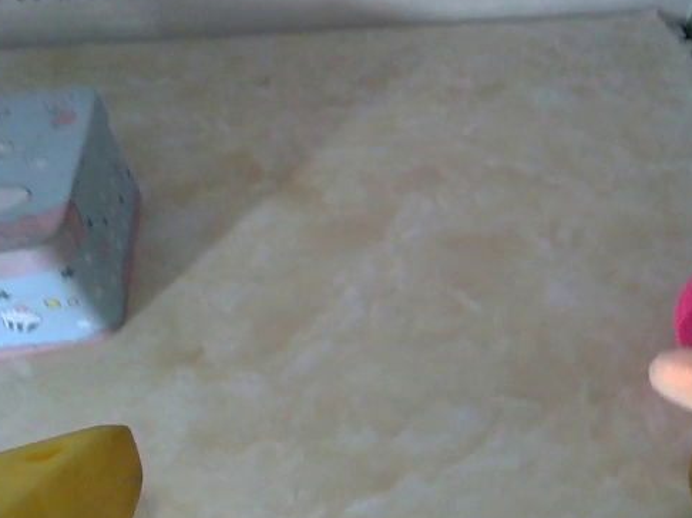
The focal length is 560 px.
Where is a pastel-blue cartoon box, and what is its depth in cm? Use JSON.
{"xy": [47, 187], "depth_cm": 25.9}
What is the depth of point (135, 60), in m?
0.49
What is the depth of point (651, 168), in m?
0.38
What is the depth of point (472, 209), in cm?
35.5
